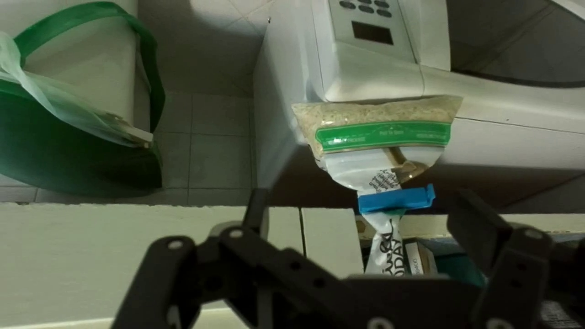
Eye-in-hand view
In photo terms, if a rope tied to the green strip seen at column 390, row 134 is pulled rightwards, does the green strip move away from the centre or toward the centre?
away from the centre
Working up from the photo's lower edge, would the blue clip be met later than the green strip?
no
